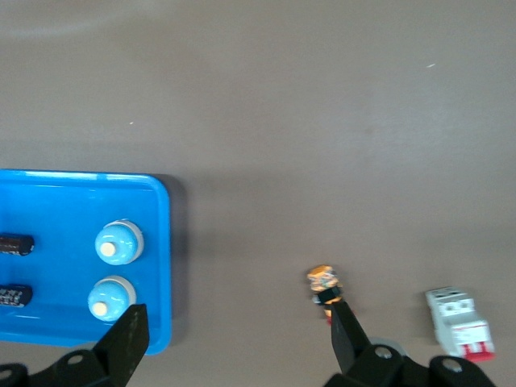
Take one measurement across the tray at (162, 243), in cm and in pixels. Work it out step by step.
Actual span ≈ 25.5 cm
Edge pixels: (86, 172), (86, 343)
Span in the image = 343 − 172 = 171 px
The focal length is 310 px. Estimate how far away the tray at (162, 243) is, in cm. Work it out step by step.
Depth = focal length × actual span / span in the image = 310 × 25.5 / 171 = 46.2 cm
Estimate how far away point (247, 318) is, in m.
0.458
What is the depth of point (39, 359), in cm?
51.2
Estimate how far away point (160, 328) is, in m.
0.464
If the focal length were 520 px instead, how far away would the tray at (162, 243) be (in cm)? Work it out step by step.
Depth = focal length × actual span / span in the image = 520 × 25.5 / 171 = 77.5 cm
